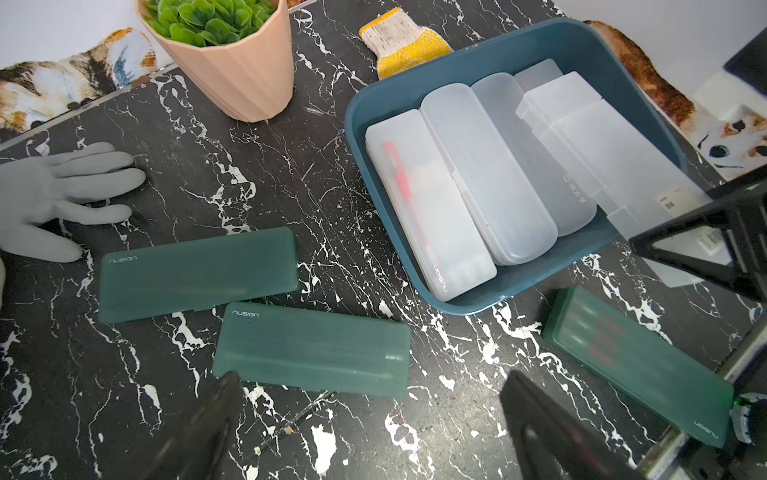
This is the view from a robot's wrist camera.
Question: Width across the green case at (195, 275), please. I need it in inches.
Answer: 2.7 in

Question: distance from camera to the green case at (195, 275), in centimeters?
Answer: 28.1 cm

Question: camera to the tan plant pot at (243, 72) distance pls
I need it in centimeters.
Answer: 26.3 cm

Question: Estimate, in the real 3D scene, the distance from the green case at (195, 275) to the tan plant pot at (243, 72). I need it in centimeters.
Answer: 19.9 cm

